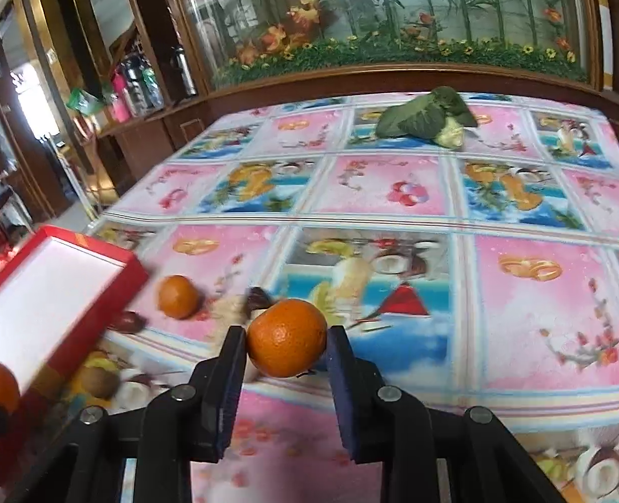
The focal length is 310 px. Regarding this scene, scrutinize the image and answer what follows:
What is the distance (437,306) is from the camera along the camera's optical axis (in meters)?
0.18

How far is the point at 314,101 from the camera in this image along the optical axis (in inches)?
20.56

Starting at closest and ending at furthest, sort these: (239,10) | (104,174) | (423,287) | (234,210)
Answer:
(423,287), (234,210), (239,10), (104,174)

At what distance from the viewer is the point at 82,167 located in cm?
176.6

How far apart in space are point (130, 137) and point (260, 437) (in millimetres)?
1725

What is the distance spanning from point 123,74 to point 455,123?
191.6 cm

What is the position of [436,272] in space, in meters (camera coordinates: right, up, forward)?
(0.089, -0.014, 0.203)

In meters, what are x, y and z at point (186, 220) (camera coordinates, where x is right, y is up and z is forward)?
(-0.136, 0.036, 0.325)

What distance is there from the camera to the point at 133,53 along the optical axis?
1.35 meters

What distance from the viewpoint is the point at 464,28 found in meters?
0.87

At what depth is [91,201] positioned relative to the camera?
1.97 meters

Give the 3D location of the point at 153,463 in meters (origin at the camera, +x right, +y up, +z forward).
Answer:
(-0.032, -0.045, 0.048)

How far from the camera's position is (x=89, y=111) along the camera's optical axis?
4.626 ft

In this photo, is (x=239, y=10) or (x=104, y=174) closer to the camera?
(x=239, y=10)

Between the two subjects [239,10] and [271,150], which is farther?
[239,10]

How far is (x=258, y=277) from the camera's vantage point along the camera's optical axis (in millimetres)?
233

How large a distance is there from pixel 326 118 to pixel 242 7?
3.560 ft

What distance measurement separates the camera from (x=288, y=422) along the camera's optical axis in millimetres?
144

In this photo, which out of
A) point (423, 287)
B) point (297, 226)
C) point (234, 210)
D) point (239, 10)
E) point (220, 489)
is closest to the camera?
point (220, 489)

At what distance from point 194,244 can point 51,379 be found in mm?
184

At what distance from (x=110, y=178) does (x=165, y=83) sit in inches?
34.65

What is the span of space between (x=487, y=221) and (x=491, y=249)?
0.04m

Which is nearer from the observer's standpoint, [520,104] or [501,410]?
[501,410]
